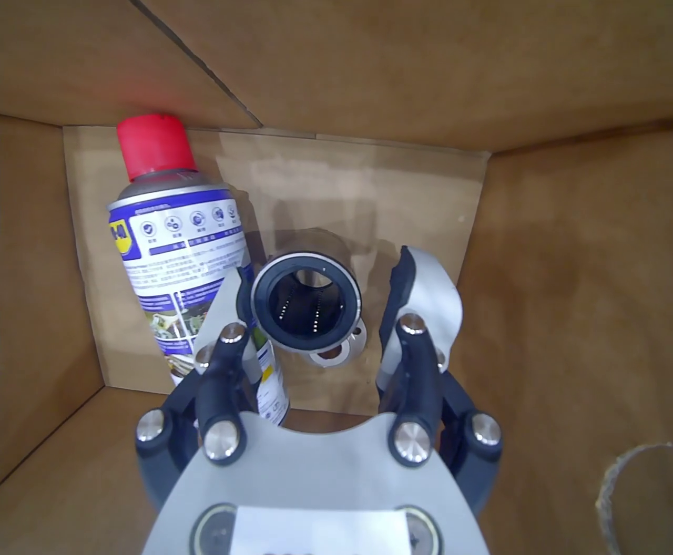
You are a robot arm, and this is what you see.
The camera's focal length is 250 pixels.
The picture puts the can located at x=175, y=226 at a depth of 11 cm.
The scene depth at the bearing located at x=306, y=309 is 14 cm.
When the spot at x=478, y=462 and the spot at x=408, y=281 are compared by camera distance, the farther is the spot at x=408, y=281.
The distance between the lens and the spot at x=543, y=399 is 10 cm.
